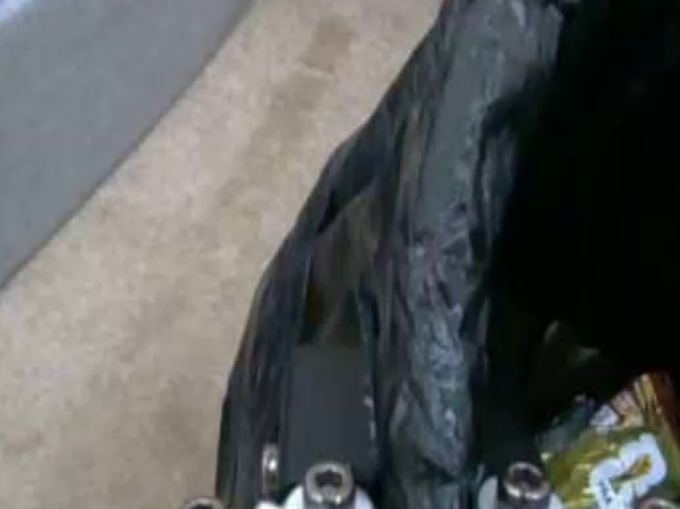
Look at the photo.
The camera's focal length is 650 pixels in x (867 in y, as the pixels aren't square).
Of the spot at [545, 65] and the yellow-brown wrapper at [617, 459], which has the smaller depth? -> spot at [545, 65]
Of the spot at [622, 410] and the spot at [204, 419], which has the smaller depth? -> spot at [622, 410]
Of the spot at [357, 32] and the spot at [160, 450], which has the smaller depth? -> spot at [160, 450]
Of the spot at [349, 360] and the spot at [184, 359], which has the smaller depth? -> spot at [349, 360]
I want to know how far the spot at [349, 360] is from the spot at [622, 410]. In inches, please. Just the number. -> 7.5
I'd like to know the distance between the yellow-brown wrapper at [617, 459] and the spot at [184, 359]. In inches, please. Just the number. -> 13.7
